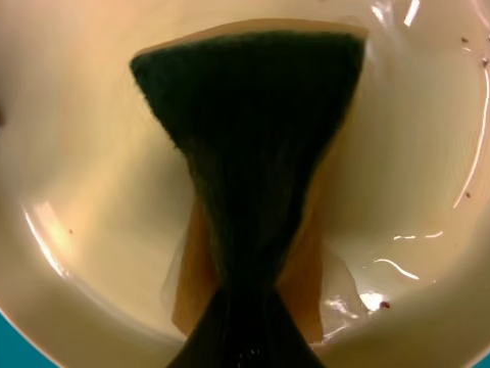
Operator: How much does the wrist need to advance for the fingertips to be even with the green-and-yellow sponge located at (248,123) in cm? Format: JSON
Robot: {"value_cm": 0.9}
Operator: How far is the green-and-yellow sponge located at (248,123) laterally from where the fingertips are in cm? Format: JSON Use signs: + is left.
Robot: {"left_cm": -0.1}
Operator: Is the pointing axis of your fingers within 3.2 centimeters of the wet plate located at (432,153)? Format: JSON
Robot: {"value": false}
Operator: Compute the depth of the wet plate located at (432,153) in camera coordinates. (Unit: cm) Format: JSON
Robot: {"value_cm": 8.7}
